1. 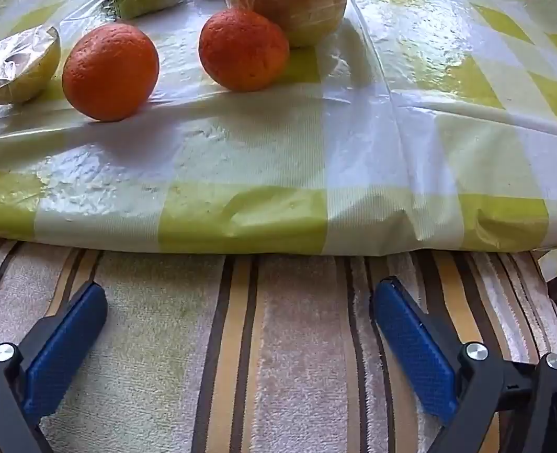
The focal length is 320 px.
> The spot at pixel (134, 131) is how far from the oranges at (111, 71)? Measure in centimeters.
A straight line from the oranges at (111, 71) to the spot at pixel (134, 131) would be 2.9 centimetres long.
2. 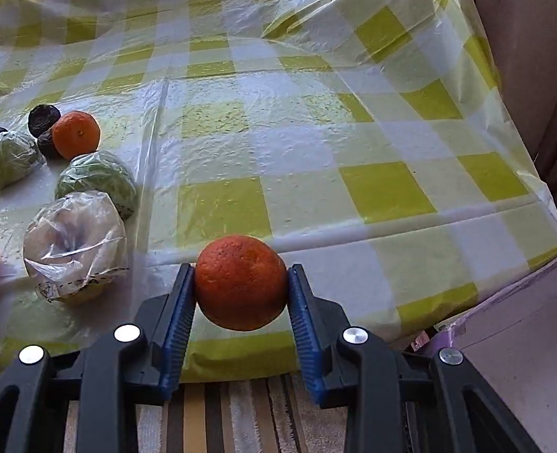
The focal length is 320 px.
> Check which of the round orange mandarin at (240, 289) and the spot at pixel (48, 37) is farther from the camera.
Of the round orange mandarin at (240, 289) and the spot at pixel (48, 37), the one farther from the camera is the spot at pixel (48, 37).
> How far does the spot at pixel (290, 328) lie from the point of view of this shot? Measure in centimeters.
The z-distance from the camera to the spot at pixel (290, 328) is 15.6 centimetres.
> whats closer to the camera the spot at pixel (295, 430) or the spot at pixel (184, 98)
From the camera's viewpoint, the closer of the spot at pixel (295, 430) and the spot at pixel (184, 98) is the spot at pixel (295, 430).
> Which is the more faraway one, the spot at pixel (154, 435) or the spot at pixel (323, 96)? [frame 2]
Of the spot at pixel (154, 435) and the spot at pixel (323, 96), the one farther from the camera is the spot at pixel (323, 96).
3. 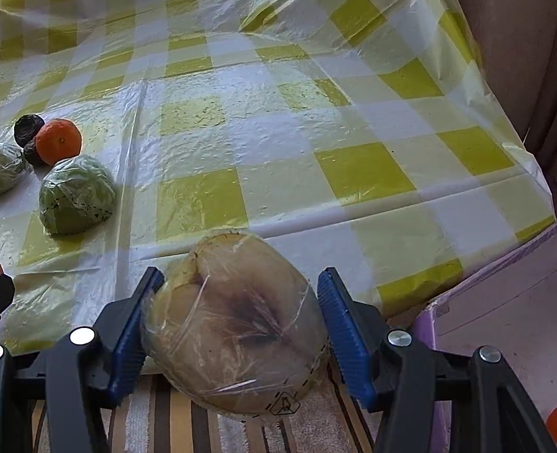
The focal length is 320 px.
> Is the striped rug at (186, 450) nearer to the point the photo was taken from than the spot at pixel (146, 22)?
Yes.
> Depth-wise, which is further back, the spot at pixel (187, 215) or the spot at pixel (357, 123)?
Comparing the spot at pixel (187, 215) with the spot at pixel (357, 123), the object at greater depth is the spot at pixel (357, 123).
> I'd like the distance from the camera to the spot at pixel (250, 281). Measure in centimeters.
In this image, the depth of the spot at pixel (250, 281) is roughly 10.6 centimetres.
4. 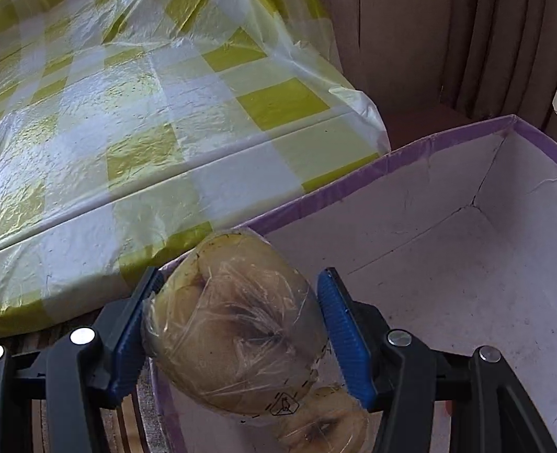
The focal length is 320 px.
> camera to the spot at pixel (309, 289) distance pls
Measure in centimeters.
Looking through the camera, the spot at pixel (309, 289) is about 11.5 centimetres away.
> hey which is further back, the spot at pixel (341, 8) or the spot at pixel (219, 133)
In this photo, of the spot at pixel (341, 8) and the spot at pixel (219, 133), the more distant one is the spot at pixel (341, 8).
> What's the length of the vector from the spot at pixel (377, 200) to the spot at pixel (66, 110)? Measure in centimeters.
A string stretched from the spot at pixel (377, 200) to the spot at pixel (66, 110) would measure 31.7 centimetres.
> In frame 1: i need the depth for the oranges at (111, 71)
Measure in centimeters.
Measured from the camera, the oranges at (111, 71) are 10.0 centimetres away.
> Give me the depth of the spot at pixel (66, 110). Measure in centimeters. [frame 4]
The picture puts the spot at pixel (66, 110) at a depth of 27.3 centimetres.
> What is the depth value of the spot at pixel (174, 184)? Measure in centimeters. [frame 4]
Measured from the camera, the spot at pixel (174, 184) is 19.5 centimetres away.
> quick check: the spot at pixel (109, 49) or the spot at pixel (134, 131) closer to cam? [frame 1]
Comparing how far the spot at pixel (109, 49) and the spot at pixel (134, 131) are from the camera, the nearer is the spot at pixel (109, 49).
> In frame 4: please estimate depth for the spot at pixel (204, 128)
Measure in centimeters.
In camera coordinates, the spot at pixel (204, 128) has a depth of 22.6 centimetres.
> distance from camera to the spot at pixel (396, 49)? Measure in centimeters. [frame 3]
The spot at pixel (396, 49) appears at a camera distance of 30.9 centimetres.
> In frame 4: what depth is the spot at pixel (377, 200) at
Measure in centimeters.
The spot at pixel (377, 200) lies at roughly 21.4 centimetres from the camera.
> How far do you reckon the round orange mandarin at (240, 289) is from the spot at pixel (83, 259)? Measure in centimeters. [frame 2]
The real-world distance between the round orange mandarin at (240, 289) and the spot at pixel (83, 259) is approximately 8.8 centimetres.
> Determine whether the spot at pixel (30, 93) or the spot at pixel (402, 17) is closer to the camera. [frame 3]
From the camera's viewpoint, the closer of the spot at pixel (30, 93) and the spot at pixel (402, 17) is the spot at pixel (402, 17).
